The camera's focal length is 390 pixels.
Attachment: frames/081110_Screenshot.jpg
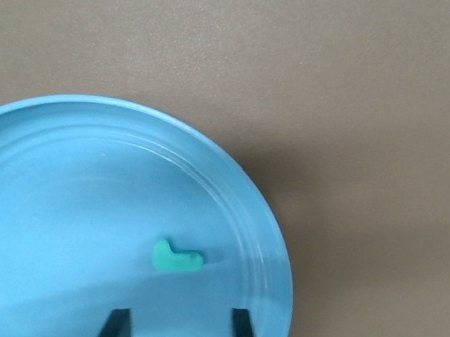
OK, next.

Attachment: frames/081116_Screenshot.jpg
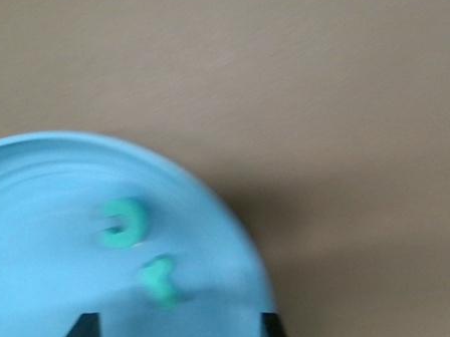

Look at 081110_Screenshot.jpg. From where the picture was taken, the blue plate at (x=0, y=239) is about 19.2 centimeters away.
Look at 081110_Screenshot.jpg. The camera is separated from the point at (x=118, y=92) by 18.9 centimeters.
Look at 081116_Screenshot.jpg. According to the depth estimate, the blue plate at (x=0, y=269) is 19.5 centimeters from the camera.
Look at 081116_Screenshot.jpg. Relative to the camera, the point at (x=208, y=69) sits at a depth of 19.5 centimeters.
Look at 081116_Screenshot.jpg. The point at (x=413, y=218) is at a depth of 20.5 centimeters.
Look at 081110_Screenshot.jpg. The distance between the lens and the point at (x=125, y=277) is 20.0 centimeters.
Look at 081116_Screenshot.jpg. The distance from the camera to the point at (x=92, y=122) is 19.5 centimeters.
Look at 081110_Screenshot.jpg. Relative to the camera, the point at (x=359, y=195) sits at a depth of 20.6 centimeters.
